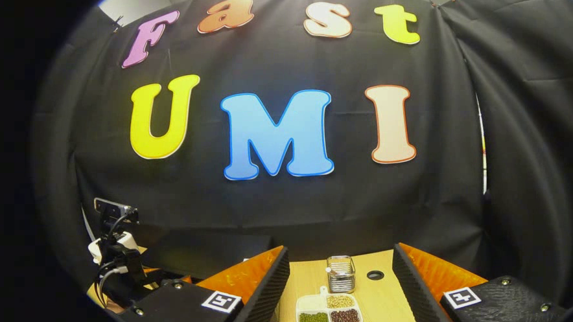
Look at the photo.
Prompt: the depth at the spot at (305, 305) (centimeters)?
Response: 40.3

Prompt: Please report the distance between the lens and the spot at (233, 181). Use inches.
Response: 25.4

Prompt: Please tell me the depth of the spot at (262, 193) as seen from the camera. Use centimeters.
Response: 64.5

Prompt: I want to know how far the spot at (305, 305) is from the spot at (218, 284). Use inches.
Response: 18.1

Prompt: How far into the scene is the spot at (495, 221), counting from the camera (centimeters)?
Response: 44.5

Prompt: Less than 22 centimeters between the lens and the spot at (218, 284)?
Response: Yes.

